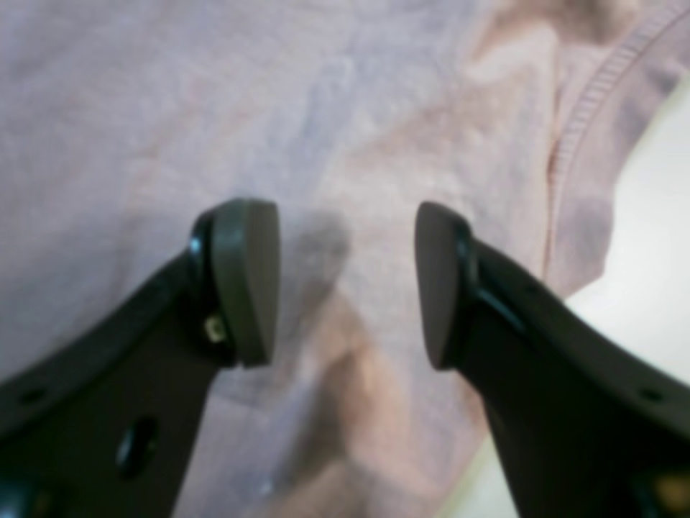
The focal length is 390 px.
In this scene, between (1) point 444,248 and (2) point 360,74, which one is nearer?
(1) point 444,248

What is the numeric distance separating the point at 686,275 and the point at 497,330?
0.141 meters

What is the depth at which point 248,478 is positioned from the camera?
15.1 centimetres

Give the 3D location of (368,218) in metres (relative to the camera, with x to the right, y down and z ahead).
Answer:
(0.009, -0.016, 0.157)

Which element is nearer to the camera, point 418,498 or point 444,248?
point 444,248

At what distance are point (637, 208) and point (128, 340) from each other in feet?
0.617

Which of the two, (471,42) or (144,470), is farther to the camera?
(471,42)

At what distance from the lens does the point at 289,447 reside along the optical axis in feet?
0.496

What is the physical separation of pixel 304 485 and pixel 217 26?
0.605ft

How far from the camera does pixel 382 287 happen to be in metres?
0.157

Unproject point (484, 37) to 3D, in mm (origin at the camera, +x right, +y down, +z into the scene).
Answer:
(56, -90, 159)

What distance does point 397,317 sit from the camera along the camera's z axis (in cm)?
15.7

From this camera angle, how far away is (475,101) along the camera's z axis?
158mm

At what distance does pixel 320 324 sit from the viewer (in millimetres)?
155

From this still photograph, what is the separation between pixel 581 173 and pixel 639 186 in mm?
26

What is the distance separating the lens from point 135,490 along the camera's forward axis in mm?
67

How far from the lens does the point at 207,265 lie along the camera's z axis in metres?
0.082
